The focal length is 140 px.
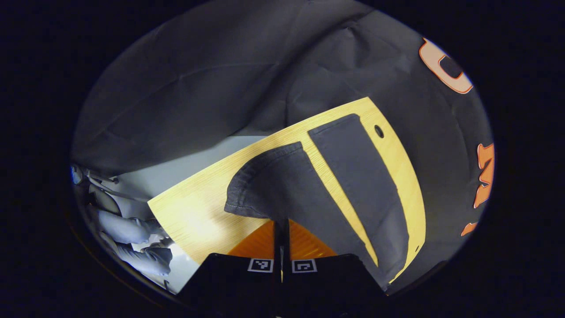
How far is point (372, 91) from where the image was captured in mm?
489

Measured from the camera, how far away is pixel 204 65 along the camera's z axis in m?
0.297

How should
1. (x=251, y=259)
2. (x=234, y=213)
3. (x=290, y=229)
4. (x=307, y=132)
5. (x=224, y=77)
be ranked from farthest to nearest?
1. (x=224, y=77)
2. (x=307, y=132)
3. (x=234, y=213)
4. (x=290, y=229)
5. (x=251, y=259)

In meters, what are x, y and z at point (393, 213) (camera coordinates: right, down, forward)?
(0.351, 0.183, 0.313)

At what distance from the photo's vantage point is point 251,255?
0.247 feet

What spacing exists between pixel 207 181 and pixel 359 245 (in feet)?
1.214

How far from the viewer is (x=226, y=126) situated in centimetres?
74.7

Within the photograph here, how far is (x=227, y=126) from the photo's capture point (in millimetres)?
752

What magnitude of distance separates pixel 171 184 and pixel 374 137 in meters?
1.222

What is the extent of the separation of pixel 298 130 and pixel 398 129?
555mm

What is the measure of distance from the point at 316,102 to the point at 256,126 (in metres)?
0.438

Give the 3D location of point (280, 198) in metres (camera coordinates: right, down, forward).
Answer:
(-0.002, 0.068, 0.230)

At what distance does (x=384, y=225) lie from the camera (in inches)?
11.37

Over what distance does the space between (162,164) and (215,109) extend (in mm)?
711

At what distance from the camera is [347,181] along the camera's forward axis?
291 millimetres

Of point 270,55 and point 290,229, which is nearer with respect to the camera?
point 290,229

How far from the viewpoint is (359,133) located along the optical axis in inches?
13.97

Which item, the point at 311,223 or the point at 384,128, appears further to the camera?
the point at 384,128

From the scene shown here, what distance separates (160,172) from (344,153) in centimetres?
118.2

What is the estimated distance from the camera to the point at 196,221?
17.7 cm

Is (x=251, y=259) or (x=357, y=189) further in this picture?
(x=357, y=189)

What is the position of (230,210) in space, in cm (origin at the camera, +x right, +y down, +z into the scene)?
(-7.9, 8.4, 19.8)

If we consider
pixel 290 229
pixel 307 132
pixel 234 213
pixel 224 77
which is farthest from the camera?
pixel 224 77
